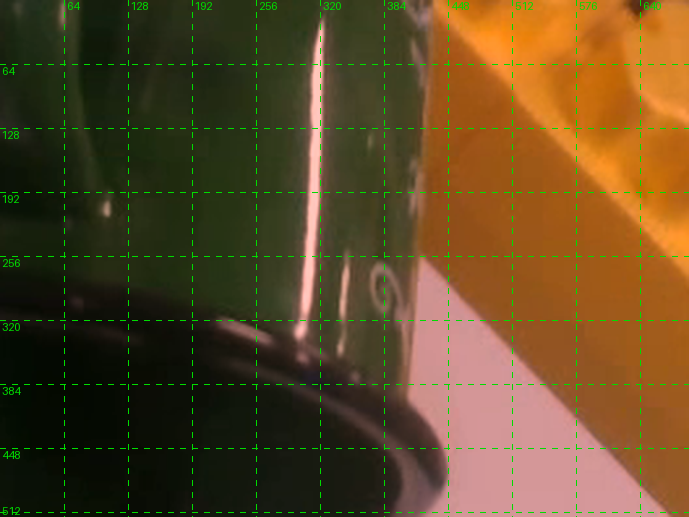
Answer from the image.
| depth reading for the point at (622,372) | 911mm |
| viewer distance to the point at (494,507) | 532mm |
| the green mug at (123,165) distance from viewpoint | 156mm |
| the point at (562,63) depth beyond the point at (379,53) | 727mm |
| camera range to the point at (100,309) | 150mm |
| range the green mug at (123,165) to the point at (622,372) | 779mm |
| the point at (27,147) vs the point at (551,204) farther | the point at (551,204) |
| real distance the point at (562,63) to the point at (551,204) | 85mm |
